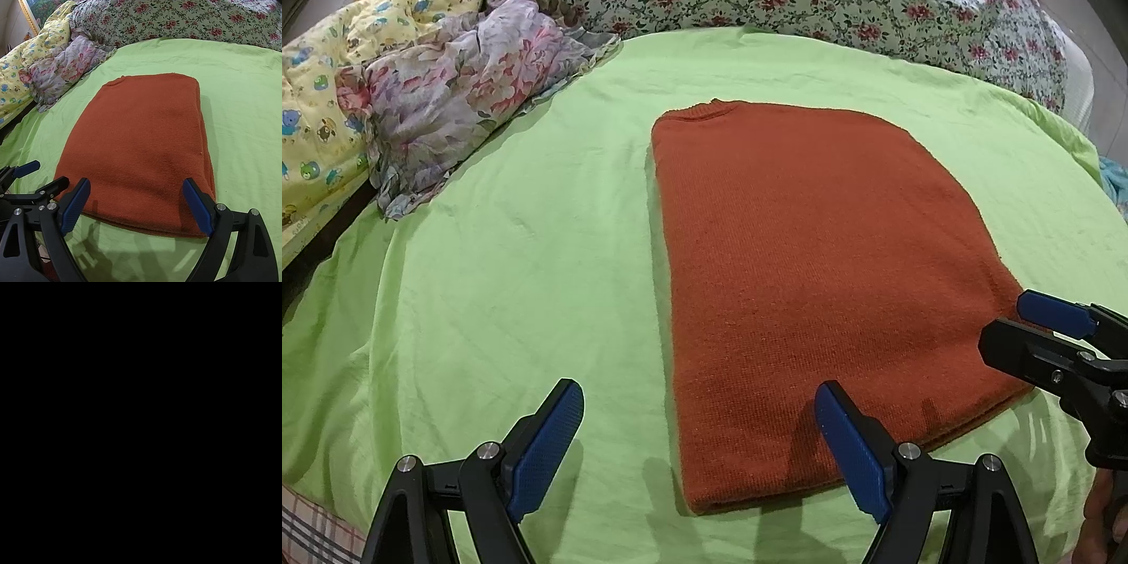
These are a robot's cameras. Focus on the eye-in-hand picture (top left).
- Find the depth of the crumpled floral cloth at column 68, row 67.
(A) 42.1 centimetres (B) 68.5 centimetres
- A
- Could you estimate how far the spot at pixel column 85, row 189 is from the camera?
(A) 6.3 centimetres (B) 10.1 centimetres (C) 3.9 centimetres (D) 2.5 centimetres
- B
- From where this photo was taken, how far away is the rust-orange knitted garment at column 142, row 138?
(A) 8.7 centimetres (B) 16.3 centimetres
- B
